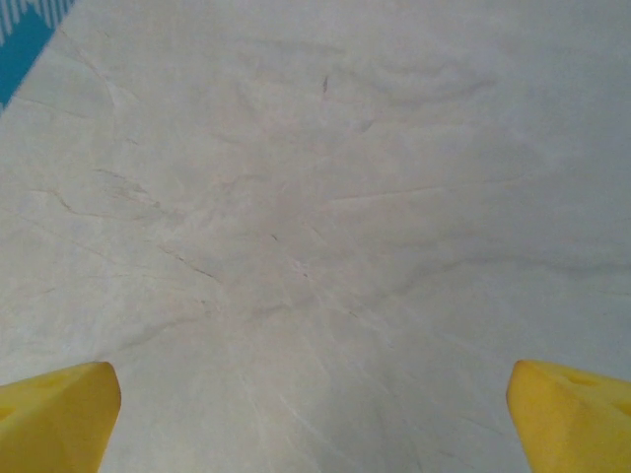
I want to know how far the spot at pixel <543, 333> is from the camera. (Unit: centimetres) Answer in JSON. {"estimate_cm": 18.2}
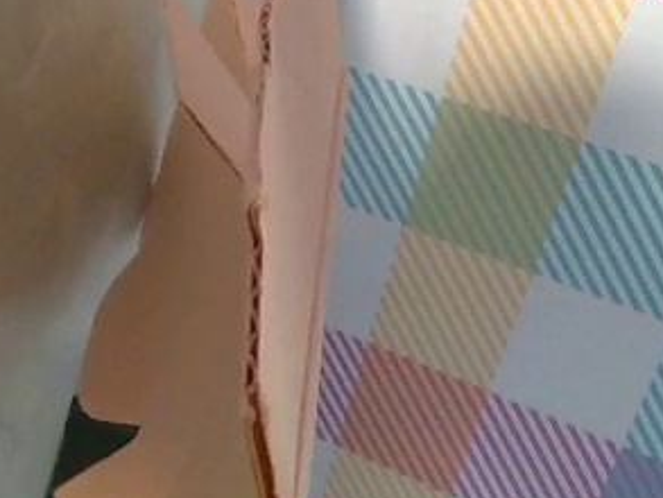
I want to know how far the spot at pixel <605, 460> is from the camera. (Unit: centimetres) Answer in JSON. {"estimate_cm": 57.9}
